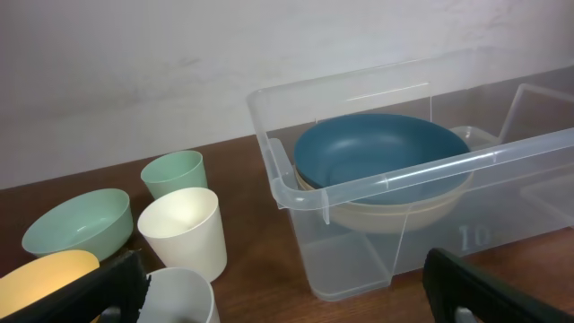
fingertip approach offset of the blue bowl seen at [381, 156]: 31 cm
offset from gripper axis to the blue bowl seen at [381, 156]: right 13 cm, down 10 cm
